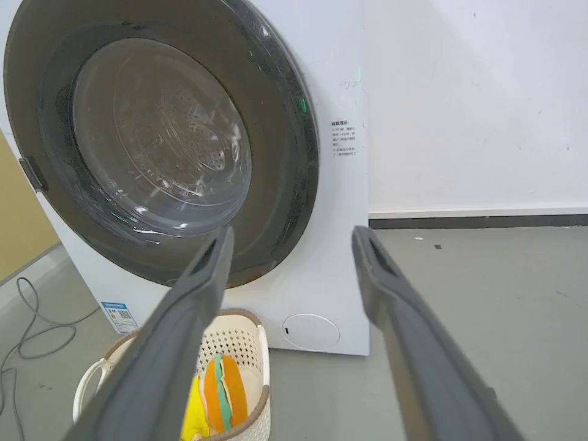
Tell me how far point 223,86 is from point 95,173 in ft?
0.995

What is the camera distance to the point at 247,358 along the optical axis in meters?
0.600

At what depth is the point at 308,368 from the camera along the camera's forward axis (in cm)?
63.0

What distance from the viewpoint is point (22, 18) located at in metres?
0.349

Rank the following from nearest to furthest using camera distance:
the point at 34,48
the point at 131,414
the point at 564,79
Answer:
the point at 131,414, the point at 34,48, the point at 564,79

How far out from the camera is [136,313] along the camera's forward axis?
0.668 metres

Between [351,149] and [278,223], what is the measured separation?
0.142 metres

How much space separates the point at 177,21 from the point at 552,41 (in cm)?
85.6

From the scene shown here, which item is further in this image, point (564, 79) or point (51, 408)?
point (564, 79)

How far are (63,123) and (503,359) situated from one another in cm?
89.3

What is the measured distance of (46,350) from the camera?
0.760m

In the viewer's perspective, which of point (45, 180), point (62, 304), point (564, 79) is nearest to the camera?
point (45, 180)

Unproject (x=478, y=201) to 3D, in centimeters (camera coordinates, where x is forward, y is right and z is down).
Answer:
(91.0, 55.8, -5.7)

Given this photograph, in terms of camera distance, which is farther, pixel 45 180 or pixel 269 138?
pixel 45 180

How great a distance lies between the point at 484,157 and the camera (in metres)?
0.846

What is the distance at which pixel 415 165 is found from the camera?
0.891 metres

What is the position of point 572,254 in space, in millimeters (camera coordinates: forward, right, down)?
(804, 756, 92)

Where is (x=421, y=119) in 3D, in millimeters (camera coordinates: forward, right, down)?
(826, 351, -277)

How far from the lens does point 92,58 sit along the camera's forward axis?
0.395 m

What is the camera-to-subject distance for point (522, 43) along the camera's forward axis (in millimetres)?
704

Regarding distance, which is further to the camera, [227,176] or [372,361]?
[372,361]

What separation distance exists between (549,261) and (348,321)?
0.634 meters

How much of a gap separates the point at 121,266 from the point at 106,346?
0.342 metres
